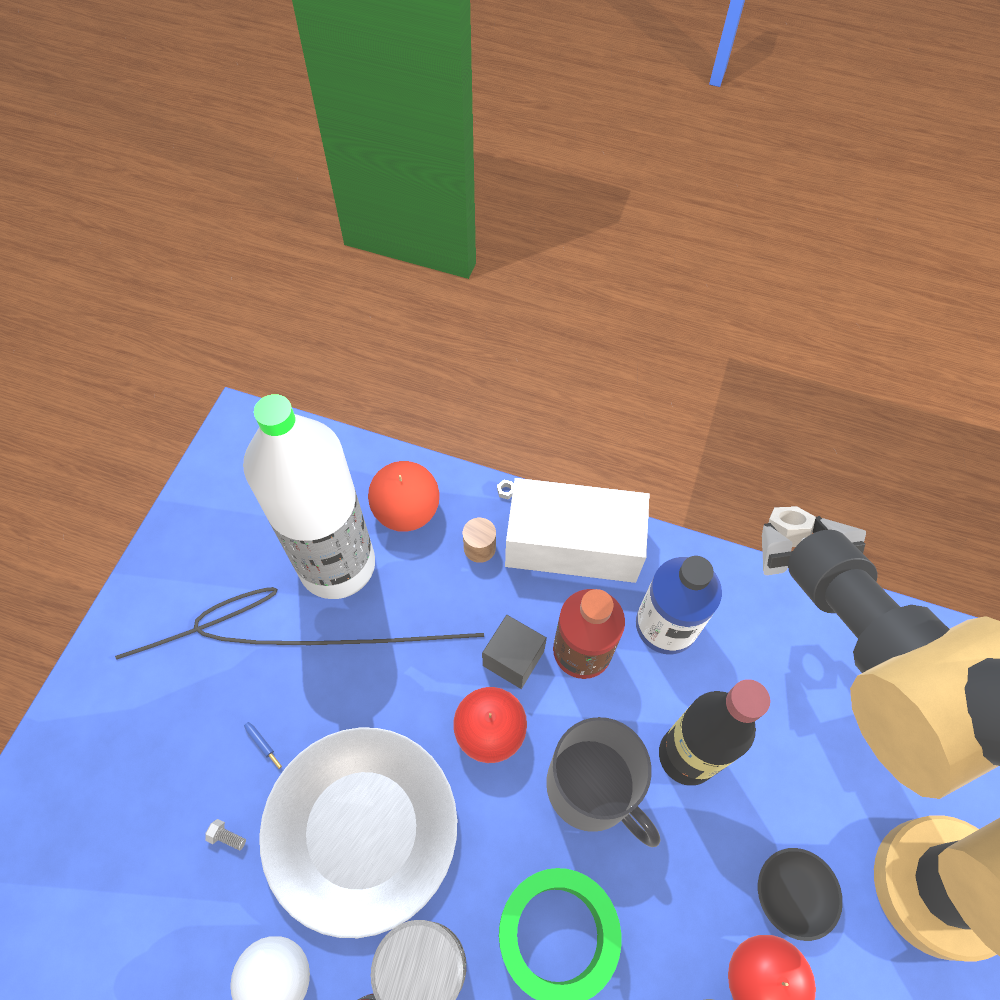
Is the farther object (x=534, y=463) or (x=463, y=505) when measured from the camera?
(x=534, y=463)

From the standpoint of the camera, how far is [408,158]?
1806 millimetres

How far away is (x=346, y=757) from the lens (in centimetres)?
83.2

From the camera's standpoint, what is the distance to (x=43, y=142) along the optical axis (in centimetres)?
229.8

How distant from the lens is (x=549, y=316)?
2.029 metres

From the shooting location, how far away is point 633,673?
88.6cm

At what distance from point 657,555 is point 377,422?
106.6 cm

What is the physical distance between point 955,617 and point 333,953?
2.412ft

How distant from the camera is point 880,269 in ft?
6.924

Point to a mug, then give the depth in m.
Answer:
(601, 778), 0.832 m

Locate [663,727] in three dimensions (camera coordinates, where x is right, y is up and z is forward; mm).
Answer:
(170, -236, 860)

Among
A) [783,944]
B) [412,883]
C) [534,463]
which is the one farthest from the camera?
[534,463]

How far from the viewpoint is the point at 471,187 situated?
1866 mm

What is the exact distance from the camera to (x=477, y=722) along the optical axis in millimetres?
795

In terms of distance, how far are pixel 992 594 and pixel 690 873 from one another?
1239mm

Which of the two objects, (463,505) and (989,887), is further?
(463,505)

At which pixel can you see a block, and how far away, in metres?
(513, 651), 0.846 metres

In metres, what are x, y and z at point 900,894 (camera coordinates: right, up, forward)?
(0.366, -0.361, 0.757)

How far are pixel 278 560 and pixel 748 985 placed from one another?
2.048ft
